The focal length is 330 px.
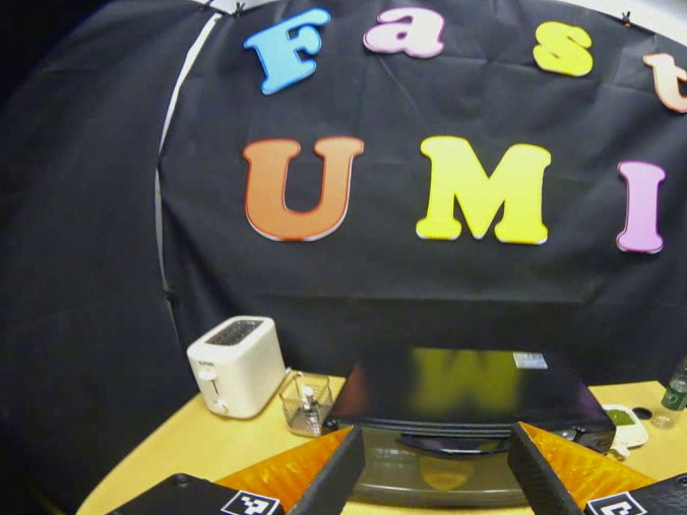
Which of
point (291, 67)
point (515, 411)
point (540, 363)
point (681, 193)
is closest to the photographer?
point (515, 411)

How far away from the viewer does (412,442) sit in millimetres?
255

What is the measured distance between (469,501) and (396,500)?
0.092 meters

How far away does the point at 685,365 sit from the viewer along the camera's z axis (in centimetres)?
27.7

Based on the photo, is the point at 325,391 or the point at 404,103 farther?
the point at 404,103

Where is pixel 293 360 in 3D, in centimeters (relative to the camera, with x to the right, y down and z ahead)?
(-14.6, 29.6, 81.7)

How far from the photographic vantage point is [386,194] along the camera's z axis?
2.535 ft

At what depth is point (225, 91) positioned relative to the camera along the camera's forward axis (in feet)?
2.614

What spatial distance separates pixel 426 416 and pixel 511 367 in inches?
6.33

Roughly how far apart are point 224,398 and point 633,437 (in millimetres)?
738

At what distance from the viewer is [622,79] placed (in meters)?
0.519

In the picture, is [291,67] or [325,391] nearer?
[325,391]

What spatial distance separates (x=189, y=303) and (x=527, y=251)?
3.024ft

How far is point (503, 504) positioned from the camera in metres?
0.254

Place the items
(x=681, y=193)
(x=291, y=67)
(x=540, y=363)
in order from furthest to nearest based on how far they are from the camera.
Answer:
(x=291, y=67) → (x=681, y=193) → (x=540, y=363)

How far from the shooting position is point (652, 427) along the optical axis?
0.986 ft

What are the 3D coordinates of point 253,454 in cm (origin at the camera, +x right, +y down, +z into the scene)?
(-17.8, 34.6, 43.0)

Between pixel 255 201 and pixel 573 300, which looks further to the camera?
pixel 255 201

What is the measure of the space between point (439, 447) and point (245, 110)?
94.5cm

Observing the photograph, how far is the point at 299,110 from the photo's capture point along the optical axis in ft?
2.592

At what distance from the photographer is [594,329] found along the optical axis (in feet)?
1.974

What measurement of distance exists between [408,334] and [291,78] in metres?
0.847

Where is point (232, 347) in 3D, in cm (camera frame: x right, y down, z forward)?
(-20.8, 16.9, 53.7)
